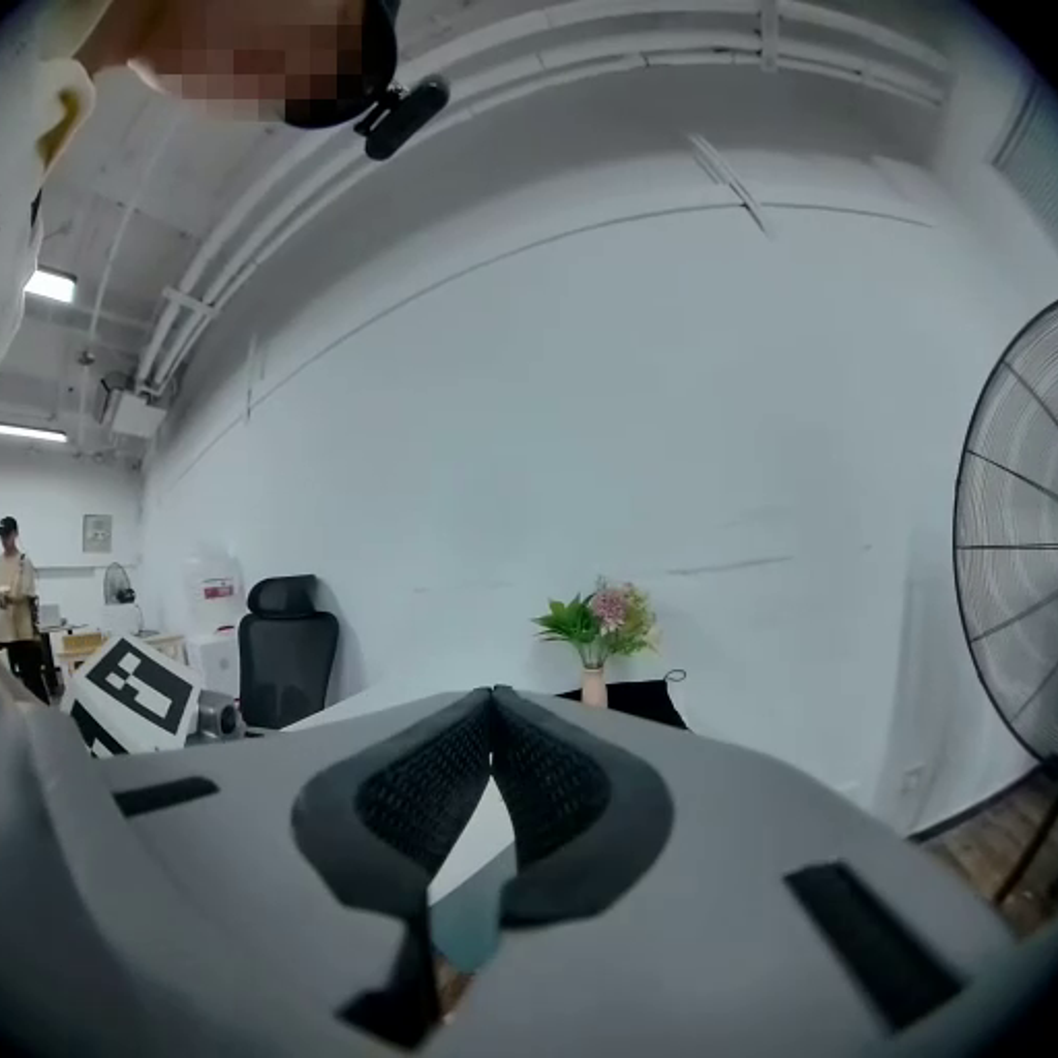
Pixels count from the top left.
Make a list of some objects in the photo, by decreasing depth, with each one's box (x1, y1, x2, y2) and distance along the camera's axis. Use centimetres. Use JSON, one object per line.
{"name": "black office chair", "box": [238, 574, 339, 729], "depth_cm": 99.5}
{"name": "black fabric bag", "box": [560, 680, 686, 729], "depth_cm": 61.7}
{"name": "flower vase", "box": [581, 667, 608, 709], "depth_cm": 60.1}

